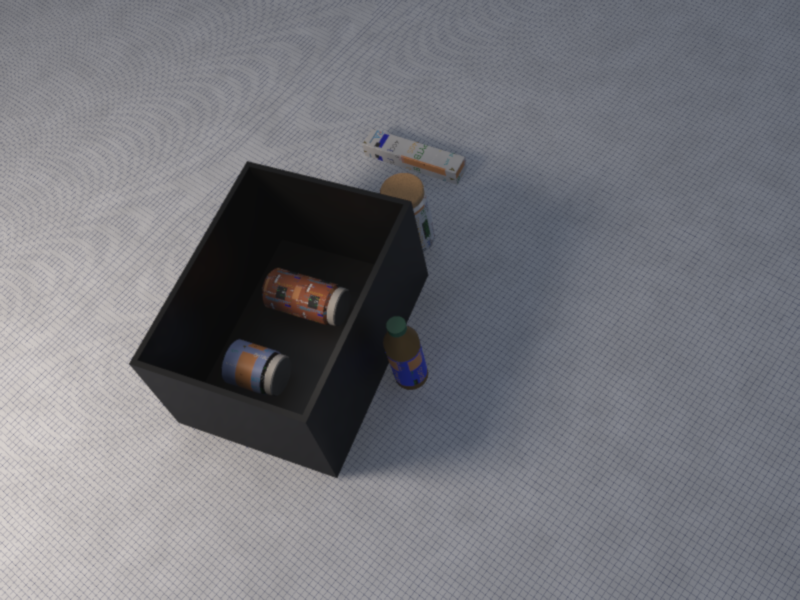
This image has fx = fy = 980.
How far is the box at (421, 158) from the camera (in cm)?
193.2
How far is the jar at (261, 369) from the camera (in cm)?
164.3
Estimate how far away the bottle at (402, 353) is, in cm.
158.5
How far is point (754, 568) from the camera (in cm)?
139.2
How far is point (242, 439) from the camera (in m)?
1.579
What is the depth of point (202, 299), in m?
1.598
